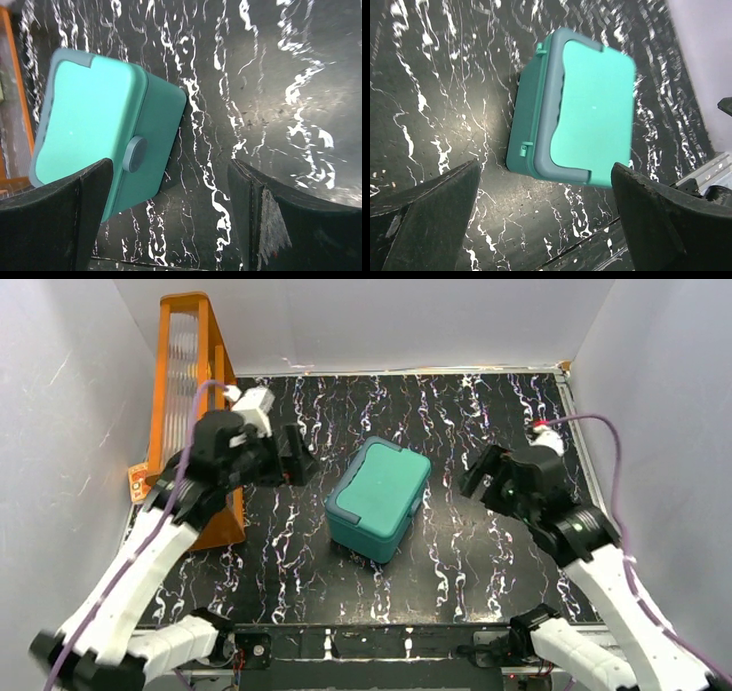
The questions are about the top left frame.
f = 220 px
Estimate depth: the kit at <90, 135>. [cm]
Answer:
27.2 cm
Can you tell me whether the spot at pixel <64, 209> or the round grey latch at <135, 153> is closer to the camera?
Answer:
the spot at pixel <64, 209>
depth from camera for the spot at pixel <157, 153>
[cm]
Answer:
34.6 cm
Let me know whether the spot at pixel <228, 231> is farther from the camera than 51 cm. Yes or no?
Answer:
no
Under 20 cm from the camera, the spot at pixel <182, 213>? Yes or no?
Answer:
no
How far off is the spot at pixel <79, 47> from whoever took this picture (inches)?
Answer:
19.9 in
